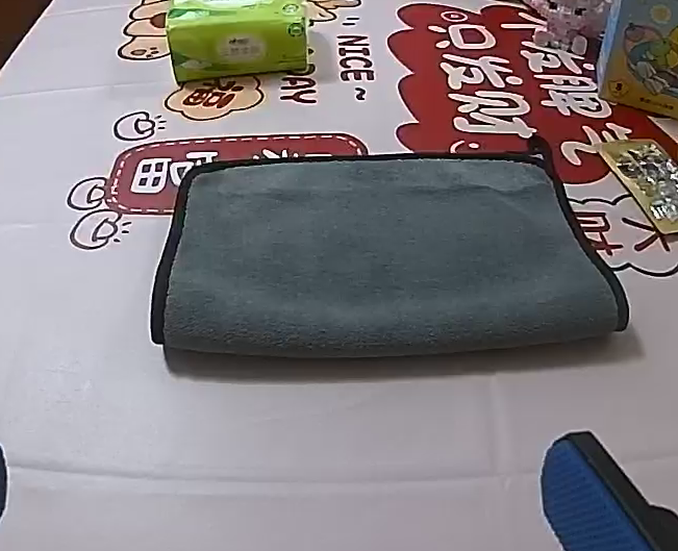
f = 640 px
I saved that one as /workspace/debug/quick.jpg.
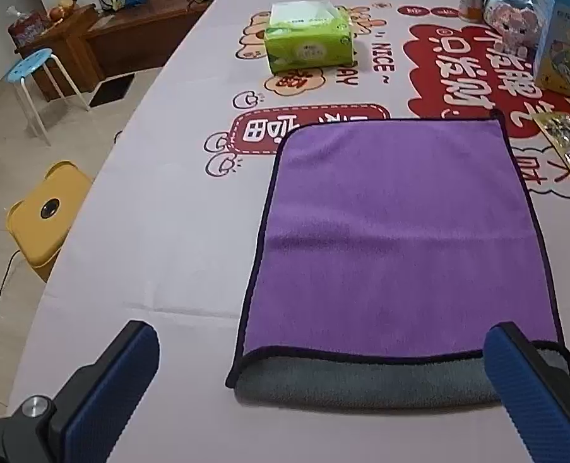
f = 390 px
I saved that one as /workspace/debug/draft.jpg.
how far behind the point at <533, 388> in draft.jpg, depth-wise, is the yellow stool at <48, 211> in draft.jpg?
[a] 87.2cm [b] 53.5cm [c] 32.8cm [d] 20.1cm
a
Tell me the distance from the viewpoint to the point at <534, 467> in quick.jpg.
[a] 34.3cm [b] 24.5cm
a
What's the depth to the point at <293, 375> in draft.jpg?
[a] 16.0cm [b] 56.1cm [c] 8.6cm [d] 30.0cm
d
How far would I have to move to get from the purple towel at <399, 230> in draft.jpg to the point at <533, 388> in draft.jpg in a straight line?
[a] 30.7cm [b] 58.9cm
a
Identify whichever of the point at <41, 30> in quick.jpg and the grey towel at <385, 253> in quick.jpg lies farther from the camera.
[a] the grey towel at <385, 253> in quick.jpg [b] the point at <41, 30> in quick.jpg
b
